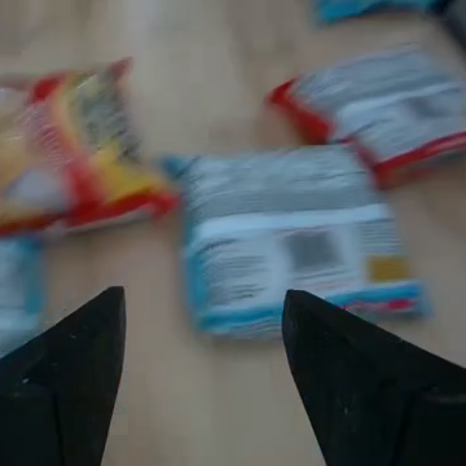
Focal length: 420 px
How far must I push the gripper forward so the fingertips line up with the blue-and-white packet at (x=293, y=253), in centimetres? 10.8 cm
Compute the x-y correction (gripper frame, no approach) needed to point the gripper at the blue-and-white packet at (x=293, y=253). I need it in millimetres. 53 mm to the right / 28 mm down
